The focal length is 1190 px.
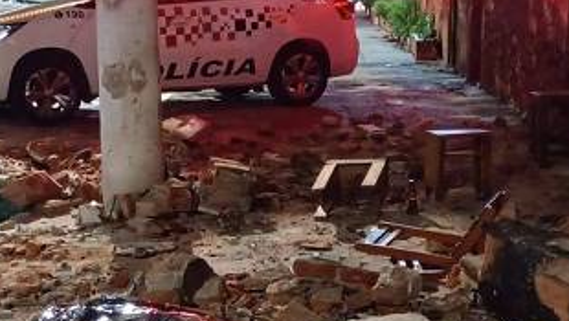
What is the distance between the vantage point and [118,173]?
24.5ft

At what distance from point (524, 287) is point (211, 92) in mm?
10498

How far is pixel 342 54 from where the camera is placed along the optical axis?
13.8 meters

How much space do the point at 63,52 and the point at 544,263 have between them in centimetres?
809

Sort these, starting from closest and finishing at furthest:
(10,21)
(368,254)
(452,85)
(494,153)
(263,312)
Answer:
(263,312) → (368,254) → (494,153) → (10,21) → (452,85)

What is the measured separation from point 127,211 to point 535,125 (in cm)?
368

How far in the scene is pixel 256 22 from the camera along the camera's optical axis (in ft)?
42.9

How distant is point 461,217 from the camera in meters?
7.50

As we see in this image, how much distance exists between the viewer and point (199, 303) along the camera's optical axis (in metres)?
5.33

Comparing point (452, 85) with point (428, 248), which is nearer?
point (428, 248)

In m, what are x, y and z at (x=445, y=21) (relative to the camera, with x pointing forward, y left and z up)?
(19.37, -2.60, 2.26)

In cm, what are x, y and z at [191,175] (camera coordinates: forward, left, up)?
(893, 70, -11)

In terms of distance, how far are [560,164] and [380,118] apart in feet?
10.6

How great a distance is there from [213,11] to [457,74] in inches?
237

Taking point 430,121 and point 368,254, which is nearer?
point 368,254

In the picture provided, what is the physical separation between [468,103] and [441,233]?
7699mm

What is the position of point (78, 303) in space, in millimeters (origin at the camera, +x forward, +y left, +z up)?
(5266, 916, -635)

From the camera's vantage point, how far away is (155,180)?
7516 mm

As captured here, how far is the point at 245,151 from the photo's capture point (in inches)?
408

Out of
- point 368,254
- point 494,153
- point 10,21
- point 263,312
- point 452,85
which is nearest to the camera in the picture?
point 263,312

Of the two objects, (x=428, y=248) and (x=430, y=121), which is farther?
(x=430, y=121)

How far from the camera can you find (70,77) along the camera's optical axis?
12.2 meters

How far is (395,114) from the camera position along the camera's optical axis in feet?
42.5
